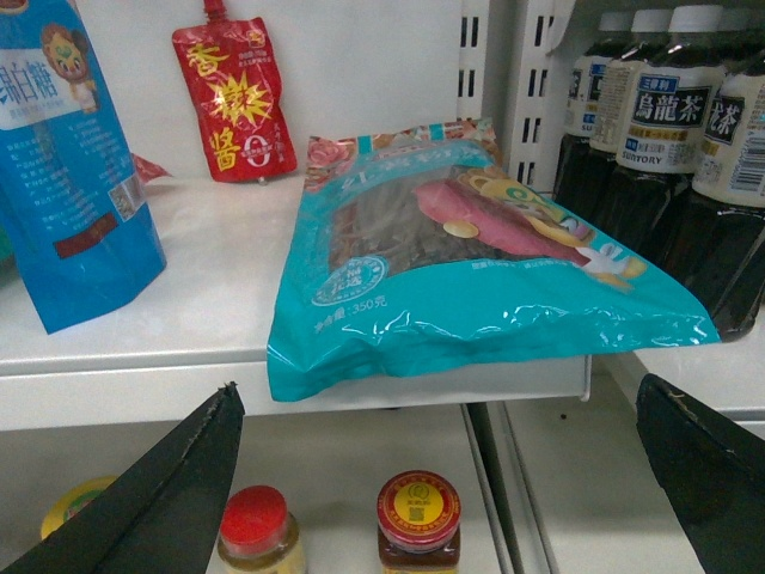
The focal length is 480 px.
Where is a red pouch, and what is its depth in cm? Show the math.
Position in the image: (233, 103)
Edge pixels: (193, 102), (280, 77)
Apparent size = √((280 − 193)² + (102 − 77)²) = 91 px
Real size ≈ 9.1 cm
Distance = focal length × real size / apparent size = 480 × 9.1 / 91 = 48.0 cm
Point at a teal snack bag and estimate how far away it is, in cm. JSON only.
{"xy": [454, 275], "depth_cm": 23.3}
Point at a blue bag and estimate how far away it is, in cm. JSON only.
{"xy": [66, 156], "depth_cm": 25.6}
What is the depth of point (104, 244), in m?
0.274
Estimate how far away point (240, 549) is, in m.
0.372
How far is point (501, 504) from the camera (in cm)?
54.4
